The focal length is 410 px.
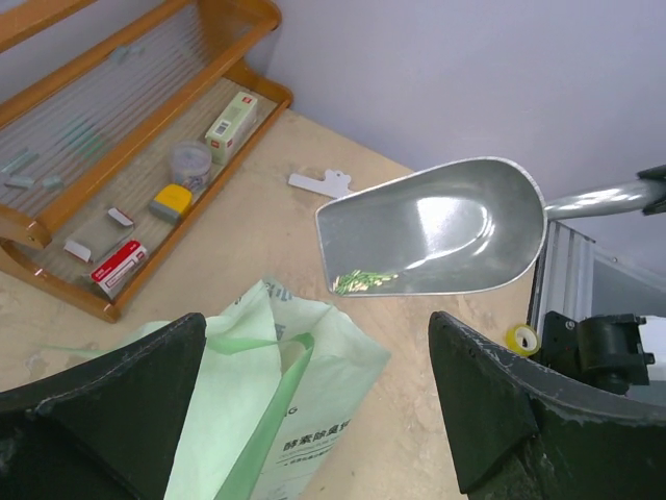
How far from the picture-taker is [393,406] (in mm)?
519

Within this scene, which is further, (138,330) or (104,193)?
(104,193)

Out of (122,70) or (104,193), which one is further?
(104,193)

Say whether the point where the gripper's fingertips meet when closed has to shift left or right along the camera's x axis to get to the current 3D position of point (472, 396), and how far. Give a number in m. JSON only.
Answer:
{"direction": "right", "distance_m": 0.043}

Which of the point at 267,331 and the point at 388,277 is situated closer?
the point at 388,277

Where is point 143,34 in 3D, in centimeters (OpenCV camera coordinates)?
(-26.6, -29.7, 54.5)

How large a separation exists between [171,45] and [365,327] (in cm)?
51.1

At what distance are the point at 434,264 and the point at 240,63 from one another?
0.63m

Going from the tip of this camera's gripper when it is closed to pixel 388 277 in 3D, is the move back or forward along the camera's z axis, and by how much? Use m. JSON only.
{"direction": "forward", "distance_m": 0.102}

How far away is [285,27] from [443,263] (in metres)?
0.57

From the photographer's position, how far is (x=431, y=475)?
487mm

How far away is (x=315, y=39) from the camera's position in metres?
0.66

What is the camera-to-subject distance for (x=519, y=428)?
3.06 inches

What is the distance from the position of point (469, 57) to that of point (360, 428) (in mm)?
533

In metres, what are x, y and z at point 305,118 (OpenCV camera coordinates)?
(-0.061, -0.249, 0.746)

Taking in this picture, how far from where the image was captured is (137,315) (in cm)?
50.1

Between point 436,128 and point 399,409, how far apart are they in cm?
45.5

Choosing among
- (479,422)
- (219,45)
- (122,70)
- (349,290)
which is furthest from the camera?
(219,45)

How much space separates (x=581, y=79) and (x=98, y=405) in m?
0.66

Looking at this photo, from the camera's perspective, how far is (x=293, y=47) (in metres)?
0.68

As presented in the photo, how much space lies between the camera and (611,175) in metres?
0.64

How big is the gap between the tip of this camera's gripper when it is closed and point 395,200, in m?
0.12

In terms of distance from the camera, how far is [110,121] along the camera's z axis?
0.49 m

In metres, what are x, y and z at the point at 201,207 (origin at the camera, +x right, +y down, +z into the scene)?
(-0.194, -0.065, 0.574)

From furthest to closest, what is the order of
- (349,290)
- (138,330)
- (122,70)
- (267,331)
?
(122,70) → (138,330) → (267,331) → (349,290)

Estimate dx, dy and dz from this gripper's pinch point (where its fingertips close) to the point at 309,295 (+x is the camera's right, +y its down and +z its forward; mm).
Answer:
(-32, 34, 421)

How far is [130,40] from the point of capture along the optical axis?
0.53 m
